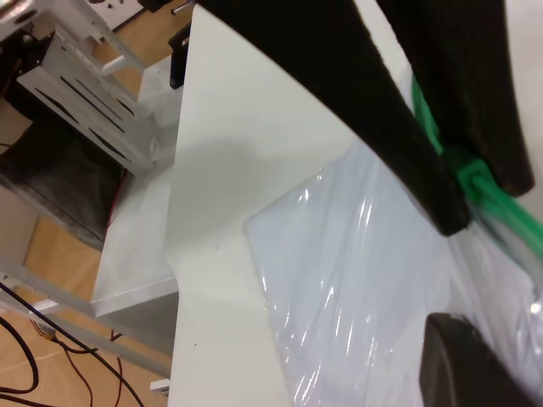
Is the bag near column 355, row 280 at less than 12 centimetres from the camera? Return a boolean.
False
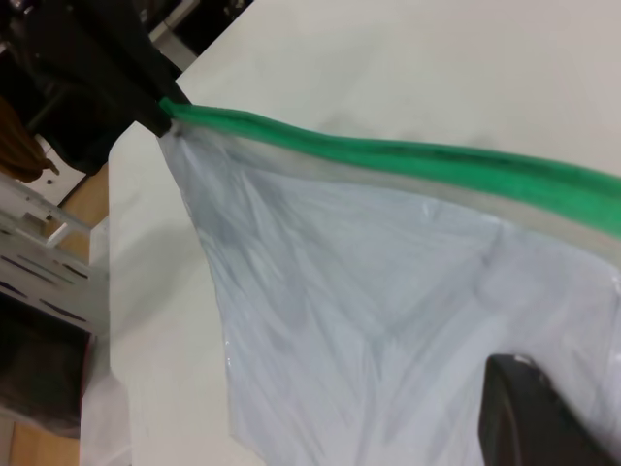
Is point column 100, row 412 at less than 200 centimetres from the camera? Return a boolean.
True
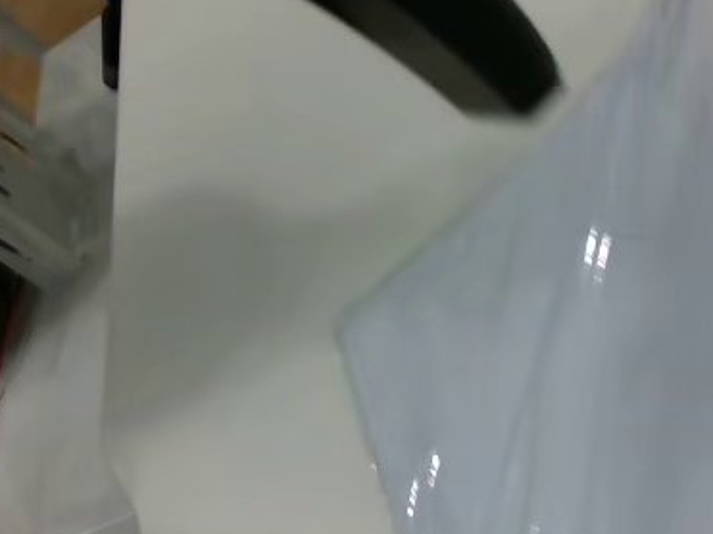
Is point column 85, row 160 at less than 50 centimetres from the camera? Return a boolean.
False
